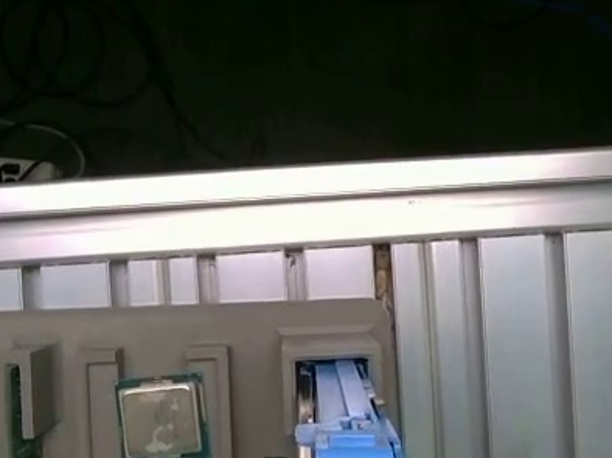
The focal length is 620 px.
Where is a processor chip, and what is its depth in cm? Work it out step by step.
Location: (163, 423)
Edges: (121, 423), (203, 415)
Apparent size = √((203 − 121)² + (423 − 415)²) = 82 px
Actual size ≈ 3.5 cm
Depth = focal length × actual size ÷ apparent size = 620 × 3.5 ÷ 82 = 26.5 cm
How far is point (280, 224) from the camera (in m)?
0.28
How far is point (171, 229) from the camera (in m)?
0.28
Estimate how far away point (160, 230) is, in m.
0.28
